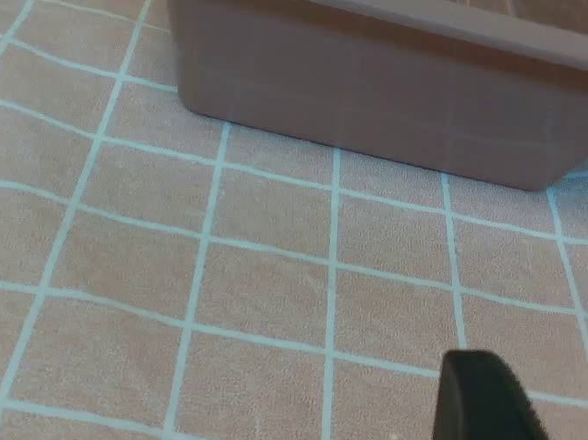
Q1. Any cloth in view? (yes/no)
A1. Yes.

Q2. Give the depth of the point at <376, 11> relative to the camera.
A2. Around 249mm.

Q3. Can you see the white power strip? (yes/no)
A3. No.

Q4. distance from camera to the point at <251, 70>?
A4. Around 292mm.

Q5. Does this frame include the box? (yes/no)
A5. Yes.

